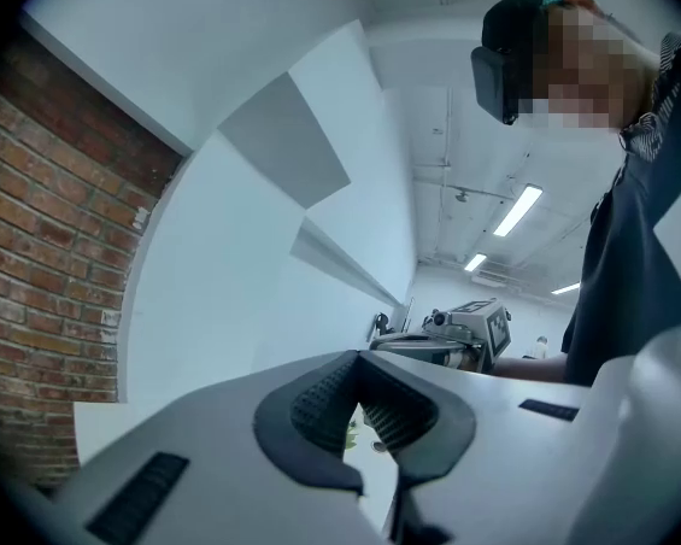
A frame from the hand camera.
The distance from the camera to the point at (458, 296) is 481.0 centimetres.
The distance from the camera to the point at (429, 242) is 414.5 centimetres.
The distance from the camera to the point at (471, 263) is 369.5 centimetres.
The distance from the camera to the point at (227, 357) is 50.9 centimetres.
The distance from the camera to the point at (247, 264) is 51.0 centimetres.
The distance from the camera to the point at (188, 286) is 37.5 centimetres.
